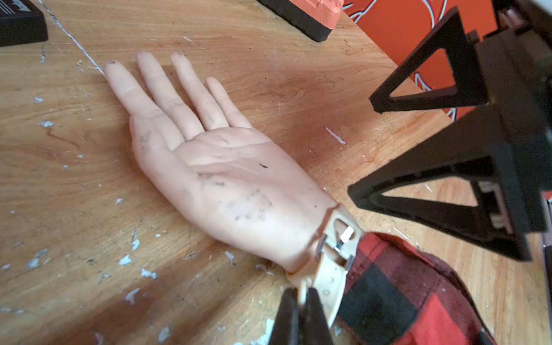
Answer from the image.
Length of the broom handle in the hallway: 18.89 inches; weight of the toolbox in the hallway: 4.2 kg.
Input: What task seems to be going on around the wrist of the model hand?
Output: Handling a strap on its wrist
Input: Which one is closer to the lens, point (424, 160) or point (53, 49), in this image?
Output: Point (424, 160).
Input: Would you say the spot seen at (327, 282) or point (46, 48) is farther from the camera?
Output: Point (46, 48).
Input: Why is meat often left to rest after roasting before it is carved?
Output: So it keeps more of its juices
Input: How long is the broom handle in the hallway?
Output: The broom handle in the hallway is 18.89 inches long.
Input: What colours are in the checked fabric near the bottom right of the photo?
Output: Red and black
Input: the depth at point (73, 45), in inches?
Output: Roughly 7.7 inches.
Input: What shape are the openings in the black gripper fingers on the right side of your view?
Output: The openings are roughly triangular.
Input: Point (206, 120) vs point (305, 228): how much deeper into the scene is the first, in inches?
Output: Roughly 1.7 inches.
